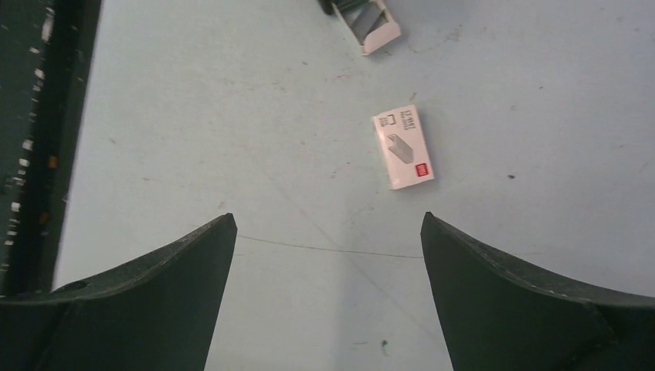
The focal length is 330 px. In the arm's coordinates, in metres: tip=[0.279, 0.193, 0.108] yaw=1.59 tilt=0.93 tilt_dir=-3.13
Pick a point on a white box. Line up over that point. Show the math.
White box: at (398, 131)
Where the gripper would land: (325, 212)
Error right in the picture ≈ 0.050 m
Error up in the picture ≈ 0.057 m
Picture right, in the arm's axes = (cos(yaw), sin(yaw)) = (cos(1.59), sin(1.59)) = (-0.019, 1.000)
Picture up, in the arm's axes = (-sin(yaw), cos(yaw)) = (-1.000, -0.019)
Move = error right × picture right + error up × picture up = 0.050 × (-0.019, 1.000) + 0.057 × (-1.000, -0.019) = (-0.058, 0.049) m
New position = tip + move = (0.279, 0.193) + (-0.058, 0.049) = (0.221, 0.242) m
Length of the move = √((-0.058)² + 0.049²) = 0.076 m
Lined up before the move (within 0.02 m)? 0.076 ≥ 0.02, so no
